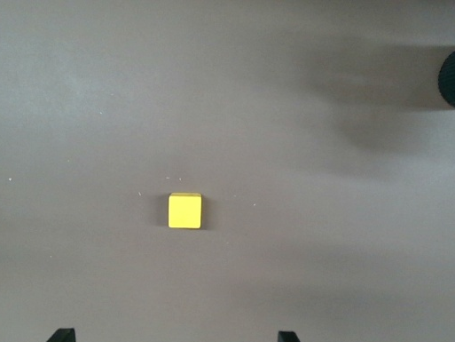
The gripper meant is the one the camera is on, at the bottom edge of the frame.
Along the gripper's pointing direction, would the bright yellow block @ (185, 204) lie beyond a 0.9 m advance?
Nope.

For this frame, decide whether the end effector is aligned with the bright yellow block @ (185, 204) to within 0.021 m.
Nope.

